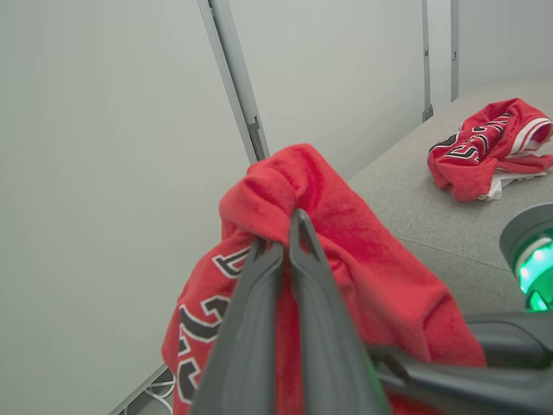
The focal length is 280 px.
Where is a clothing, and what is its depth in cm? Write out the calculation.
Position in the image: (499, 139)
Edge pixels: (473, 115), (509, 182)
Apparent span = √((509 - 473)² + (182 - 115)²) = 76 px
Physical span ≈ 12.4 cm
Distance from the camera = focal length × physical span / apparent span = 280 × 12.4 / 76 = 45.7 cm
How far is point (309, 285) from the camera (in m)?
0.070
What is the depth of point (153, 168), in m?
0.566
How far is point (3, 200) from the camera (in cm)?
41.1
